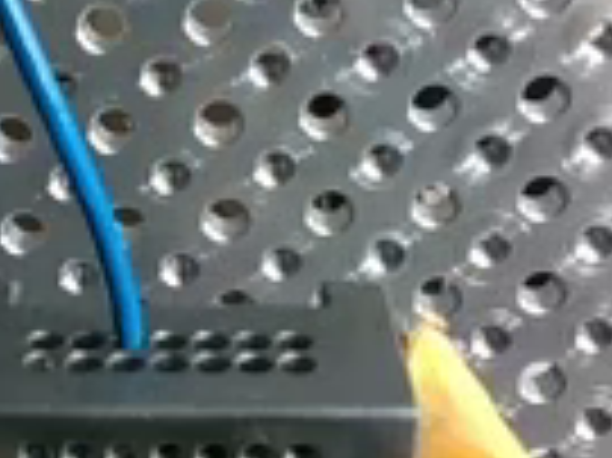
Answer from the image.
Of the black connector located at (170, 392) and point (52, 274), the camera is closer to the black connector located at (170, 392).
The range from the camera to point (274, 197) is twenty-six centimetres.
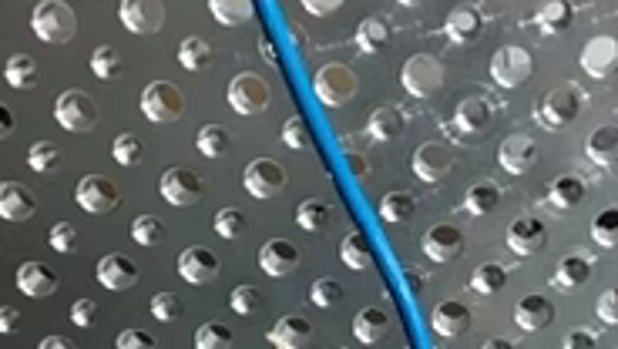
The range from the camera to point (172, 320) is twenty-six centimetres.
